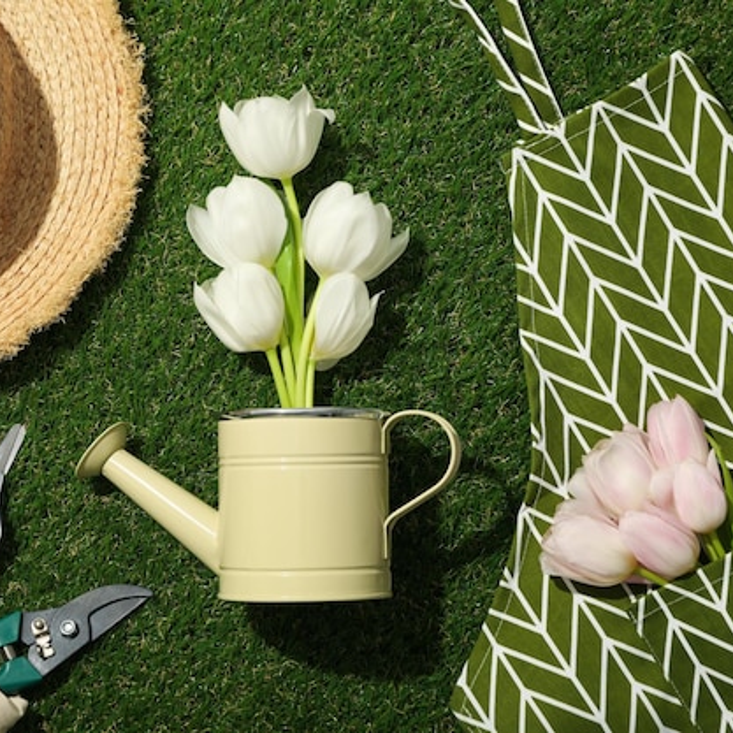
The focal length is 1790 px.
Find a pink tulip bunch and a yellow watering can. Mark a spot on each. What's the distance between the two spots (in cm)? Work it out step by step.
Pink tulip bunch: at (644, 505), depth ≈ 105.2 cm
Yellow watering can: at (285, 500), depth ≈ 108.5 cm
Offset across the image ≈ 21.1 cm
Depth offset = 108.5 − 105.2 = 3.3 cm
Total distance = √(offset across the image² + depth offset²) = √(21.1² + 3.3²) = 21.4 cm
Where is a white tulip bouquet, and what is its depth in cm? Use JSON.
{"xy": [289, 246], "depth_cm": 114.7}
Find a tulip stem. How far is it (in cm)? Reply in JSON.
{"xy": [294, 299], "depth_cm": 113.8}
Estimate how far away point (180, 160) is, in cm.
120.1
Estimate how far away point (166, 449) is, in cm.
119.6
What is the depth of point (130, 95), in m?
1.174
